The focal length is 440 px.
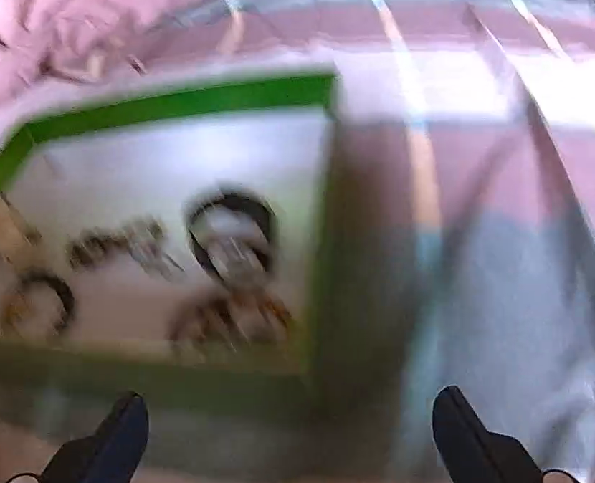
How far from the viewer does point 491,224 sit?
25.3 centimetres

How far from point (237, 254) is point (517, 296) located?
6.12 inches

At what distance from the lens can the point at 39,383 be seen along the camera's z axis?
0.723ft

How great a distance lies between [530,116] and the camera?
29.8 centimetres

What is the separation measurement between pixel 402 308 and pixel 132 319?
0.158m

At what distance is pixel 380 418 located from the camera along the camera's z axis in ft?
0.626

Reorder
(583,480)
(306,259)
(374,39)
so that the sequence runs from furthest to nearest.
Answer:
(374,39) > (306,259) > (583,480)

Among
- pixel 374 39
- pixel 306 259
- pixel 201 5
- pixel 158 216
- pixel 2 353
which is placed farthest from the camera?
pixel 201 5

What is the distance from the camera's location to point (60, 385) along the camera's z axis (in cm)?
21.3

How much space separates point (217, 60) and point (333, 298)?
36.0 cm

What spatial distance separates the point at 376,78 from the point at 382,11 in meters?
0.200

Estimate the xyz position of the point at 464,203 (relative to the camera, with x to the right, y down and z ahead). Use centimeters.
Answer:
(10.7, -2.5, 27.0)

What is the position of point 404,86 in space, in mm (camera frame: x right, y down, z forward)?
(97, -142, 378)

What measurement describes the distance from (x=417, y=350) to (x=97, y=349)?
0.489 ft

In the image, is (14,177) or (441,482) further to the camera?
(14,177)

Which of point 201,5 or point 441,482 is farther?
point 201,5

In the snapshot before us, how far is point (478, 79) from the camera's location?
0.370 meters

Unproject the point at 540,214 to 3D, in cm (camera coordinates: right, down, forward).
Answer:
(15.3, -2.0, 24.9)

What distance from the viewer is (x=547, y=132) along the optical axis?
26.8 cm

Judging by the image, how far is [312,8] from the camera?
55.6 centimetres

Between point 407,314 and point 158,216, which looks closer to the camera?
point 407,314

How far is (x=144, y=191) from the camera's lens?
0.330m

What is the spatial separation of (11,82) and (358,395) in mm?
608
